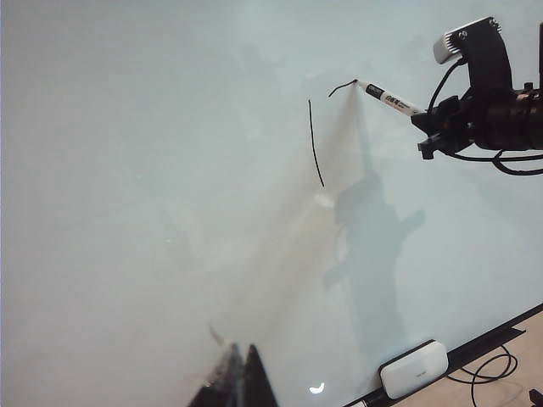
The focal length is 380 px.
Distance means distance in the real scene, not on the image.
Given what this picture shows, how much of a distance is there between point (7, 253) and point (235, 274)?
0.965ft

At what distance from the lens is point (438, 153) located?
639 mm

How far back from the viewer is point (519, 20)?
25.00 inches

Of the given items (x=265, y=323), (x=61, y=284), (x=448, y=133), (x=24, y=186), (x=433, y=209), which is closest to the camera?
(x=448, y=133)

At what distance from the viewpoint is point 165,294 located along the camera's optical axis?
554 mm

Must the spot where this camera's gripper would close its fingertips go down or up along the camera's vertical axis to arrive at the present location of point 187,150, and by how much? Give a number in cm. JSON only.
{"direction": "up", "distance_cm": 11.1}

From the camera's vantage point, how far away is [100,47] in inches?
18.50

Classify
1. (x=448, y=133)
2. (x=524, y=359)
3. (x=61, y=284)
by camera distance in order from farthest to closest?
(x=524, y=359) → (x=61, y=284) → (x=448, y=133)

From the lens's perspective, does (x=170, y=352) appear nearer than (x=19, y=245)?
No

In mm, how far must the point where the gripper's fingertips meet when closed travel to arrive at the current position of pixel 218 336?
529

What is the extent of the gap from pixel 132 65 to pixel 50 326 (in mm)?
359

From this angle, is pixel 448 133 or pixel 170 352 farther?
pixel 170 352

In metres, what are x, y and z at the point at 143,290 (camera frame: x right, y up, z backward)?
(-0.190, -0.121, -0.543)

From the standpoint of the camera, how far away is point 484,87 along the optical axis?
39.2 centimetres

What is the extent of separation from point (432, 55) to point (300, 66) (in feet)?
0.712

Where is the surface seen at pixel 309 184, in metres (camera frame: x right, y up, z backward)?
(0.046, 0.031, -0.584)

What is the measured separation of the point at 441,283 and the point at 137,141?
56.2 centimetres

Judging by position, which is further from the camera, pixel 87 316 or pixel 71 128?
pixel 87 316

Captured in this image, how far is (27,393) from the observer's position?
525mm

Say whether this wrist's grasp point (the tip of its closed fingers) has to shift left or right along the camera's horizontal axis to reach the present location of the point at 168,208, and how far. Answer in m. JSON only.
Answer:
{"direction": "left", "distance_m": 0.143}

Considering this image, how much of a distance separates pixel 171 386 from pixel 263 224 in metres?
0.282

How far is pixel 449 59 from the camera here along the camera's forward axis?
404 mm

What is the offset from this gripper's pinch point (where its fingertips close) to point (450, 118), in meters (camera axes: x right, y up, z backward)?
(0.192, 0.129, -0.315)

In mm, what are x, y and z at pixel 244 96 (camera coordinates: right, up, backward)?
(-47, 149, -531)

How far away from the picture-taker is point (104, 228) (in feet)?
1.679

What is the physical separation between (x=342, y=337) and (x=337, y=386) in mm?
91

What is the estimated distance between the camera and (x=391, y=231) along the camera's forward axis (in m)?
0.643
